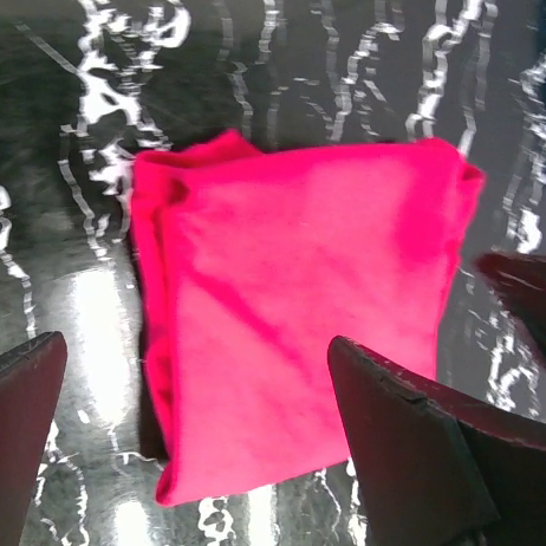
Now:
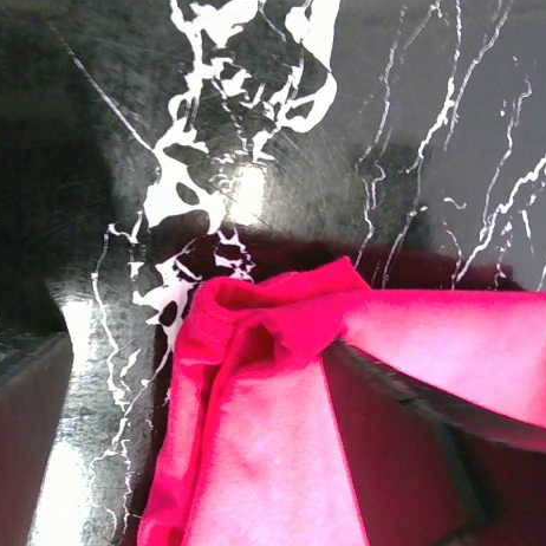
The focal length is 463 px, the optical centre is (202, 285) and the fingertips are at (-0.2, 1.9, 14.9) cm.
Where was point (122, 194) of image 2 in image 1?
[67, 104]
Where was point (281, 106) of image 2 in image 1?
[155, 33]
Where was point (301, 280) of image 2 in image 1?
[205, 149]
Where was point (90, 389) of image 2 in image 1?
[80, 249]
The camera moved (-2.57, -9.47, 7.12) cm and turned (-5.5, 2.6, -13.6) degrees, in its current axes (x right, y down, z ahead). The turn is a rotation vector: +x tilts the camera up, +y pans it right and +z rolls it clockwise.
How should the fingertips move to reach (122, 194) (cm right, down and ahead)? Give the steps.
Match in image 1: (67, 104)
Lens distortion: small
Corrected for the turn = (67, 104) rotated by (5.5, -2.6, 13.6) degrees = (92, 17)
Parallax in y = 17 - 194 = -177 px
Pixels from centre = 17 - 285 = -268 px
Depth = (focal length × move down - pixels from centre × move ahead) / parallax = (463 × (-9.47) - (-268) × 7.12) / (-177) = (-4384.61 - (-1908.16)) / (-177) = -2476.45 / (-177) = 14.0 cm
Right of the camera = (x - centre x) × depth / focal length = (122 - 202) × 14.0 / 463 = -2.4 cm
Down from the camera = (y - centre y) × depth / focal length = (194 - 285) × 14.0 / 463 = -2.8 cm
From the fingertips = (right, down, depth) - fingertips = (-2.4, -2.8, 14.0) - (-0.2, 1.9, 14.9) = (-2.2, -4.7, -0.9) cm
Would the fingertips close on that exact spot? no
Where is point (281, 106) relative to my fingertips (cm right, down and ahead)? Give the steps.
Match in image 1: (155, 33)
Lens distortion: small
Corrected for the turn = (155, 33) rotated by (5.5, -2.6, 13.6) degrees = (200, -35)
Parallax in y = -35 - 106 = -141 px
Pixels from centre = -35 - 285 = -320 px
Depth = (focal length × move down - pixels from centre × move ahead) / parallax = (463 × (-9.47) - (-320) × 7.12) / (-141) = (-4384.61 - (-2278.4)) / (-141) = -2106.21 / (-141) = 14.9 cm
Right of the camera = (x - centre x) × depth / focal length = (281 - 202) × 14.9 / 463 = 2.5 cm
Down from the camera = (y - centre y) × depth / focal length = (106 - 285) × 14.9 / 463 = -5.8 cm
From the fingertips = (right, down, depth) - fingertips = (2.5, -5.8, 14.9) - (-0.2, 1.9, 14.9) = (2.7, -7.7, 0.0) cm
Would the fingertips close on that exact spot? no
